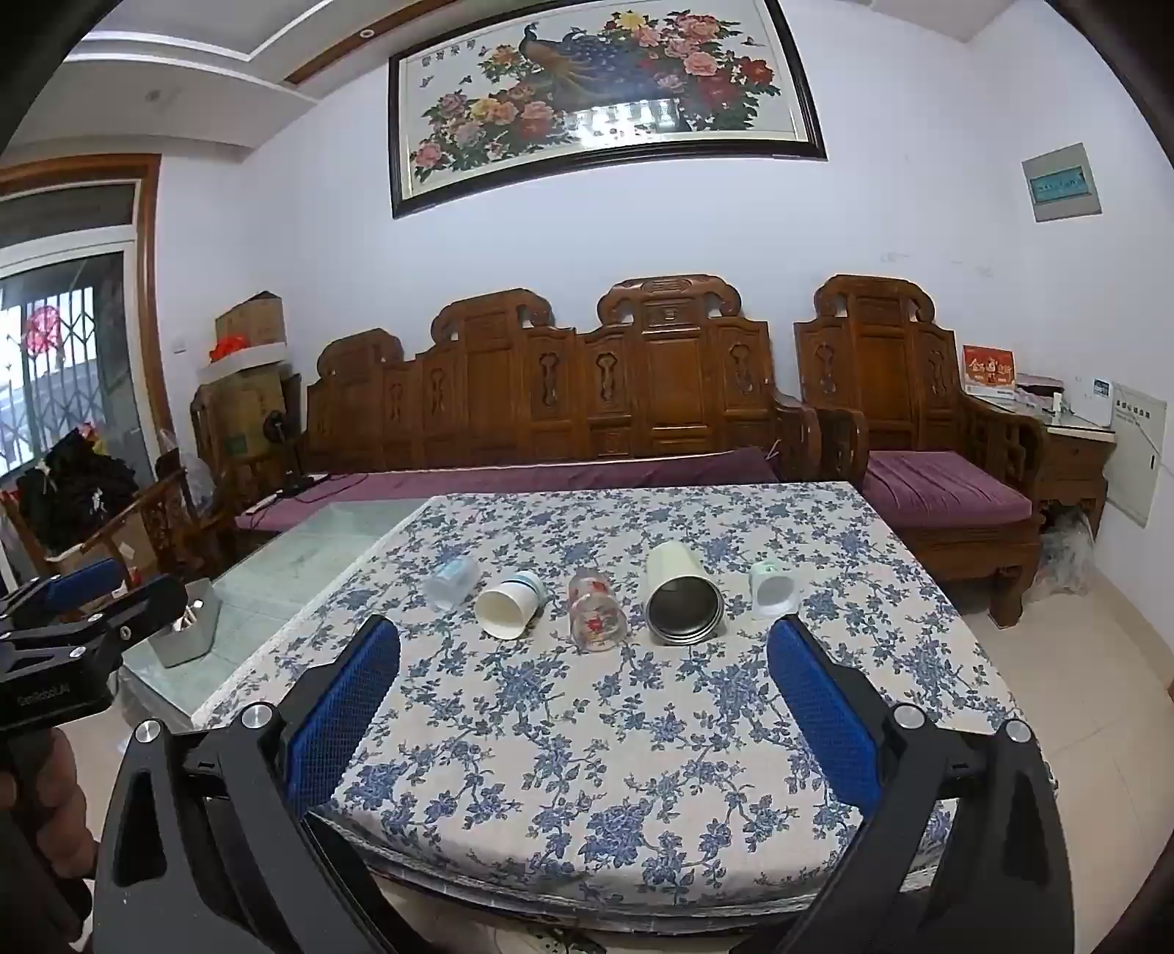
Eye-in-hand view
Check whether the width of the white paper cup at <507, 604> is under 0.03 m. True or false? false
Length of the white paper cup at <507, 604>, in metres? 0.098
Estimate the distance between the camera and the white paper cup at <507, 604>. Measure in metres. 0.537
